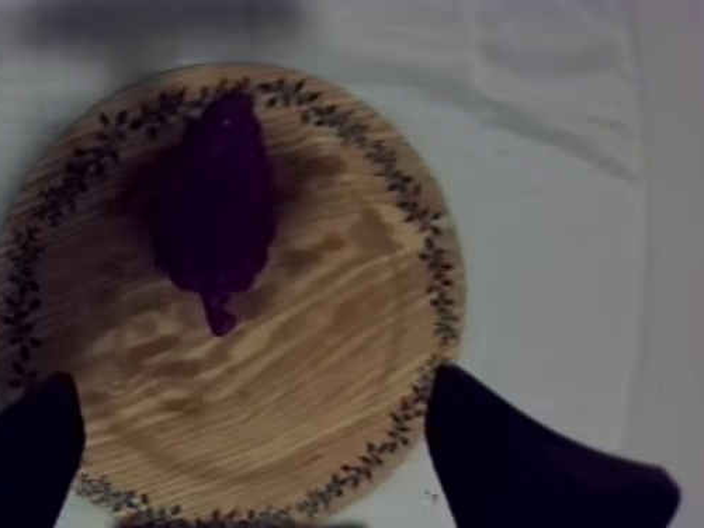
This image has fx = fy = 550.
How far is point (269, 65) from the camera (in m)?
0.309
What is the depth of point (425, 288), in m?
0.357
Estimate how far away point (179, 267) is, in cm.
28.0
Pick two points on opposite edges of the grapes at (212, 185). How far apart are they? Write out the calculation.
Actual size ≈ 13.2 cm
Endpoints: (212, 103), (212, 333)
Size in pixels = 333 - 103 = 230 px
